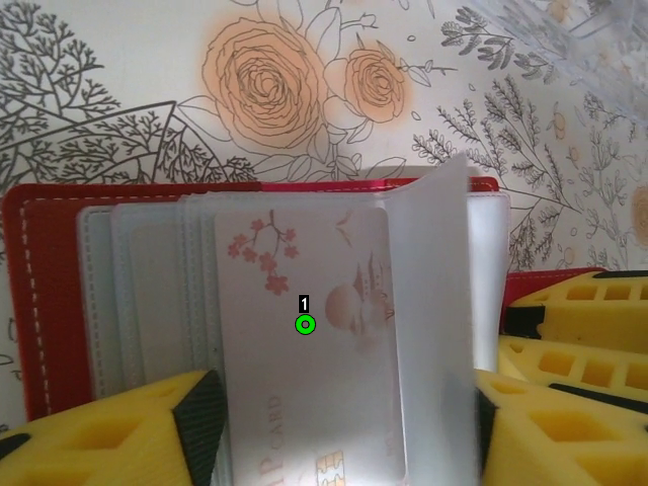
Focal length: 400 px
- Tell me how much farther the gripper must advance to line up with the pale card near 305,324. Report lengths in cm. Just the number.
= 0.8
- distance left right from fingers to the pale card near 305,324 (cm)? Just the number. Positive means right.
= -0.7
